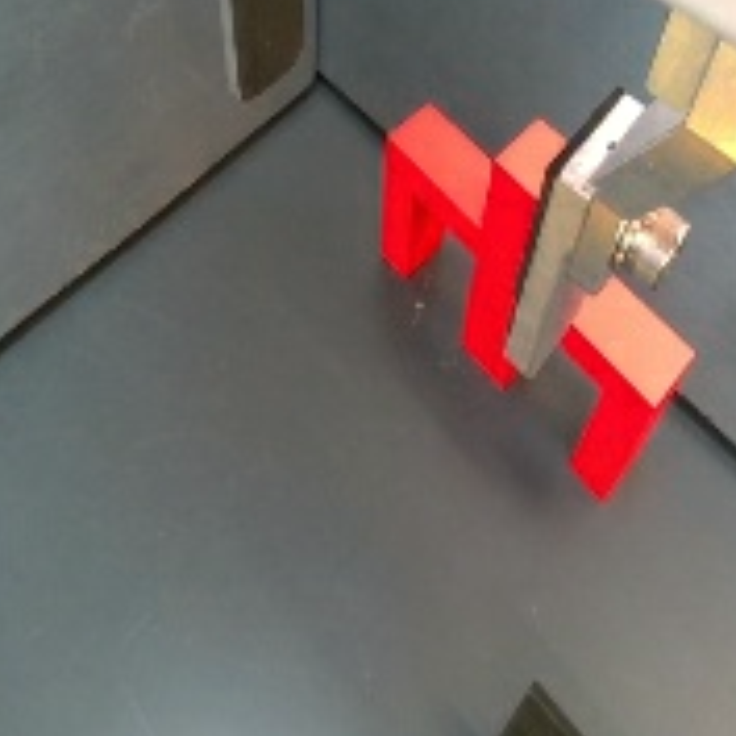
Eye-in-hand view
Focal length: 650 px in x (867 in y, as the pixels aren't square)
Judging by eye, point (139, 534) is 304 mm from the camera.
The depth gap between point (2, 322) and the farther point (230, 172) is 69 mm.
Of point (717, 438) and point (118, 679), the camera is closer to point (118, 679).
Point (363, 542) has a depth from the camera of 307 mm.
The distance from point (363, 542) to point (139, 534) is 105 mm.
